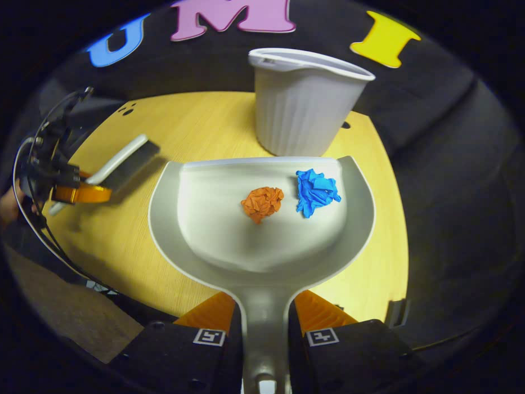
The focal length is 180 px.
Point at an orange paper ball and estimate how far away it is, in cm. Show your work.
Position in the image: (261, 203)
Opposite edges: (246, 214), (280, 189)
Apparent size = √((280 - 246)² + (214 - 189)²) = 42 px
Real size ≈ 4.6 cm
Depth = focal length × real size / apparent size = 180 × 4.6 / 42 = 19.7 cm
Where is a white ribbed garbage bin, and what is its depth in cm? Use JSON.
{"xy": [303, 104], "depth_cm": 19.3}
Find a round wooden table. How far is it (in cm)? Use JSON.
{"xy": [197, 135], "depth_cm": 33.5}
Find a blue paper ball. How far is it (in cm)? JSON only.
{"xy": [316, 192], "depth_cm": 17.7}
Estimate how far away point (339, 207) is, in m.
0.175
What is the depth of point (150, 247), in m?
0.232
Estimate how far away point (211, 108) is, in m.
0.380
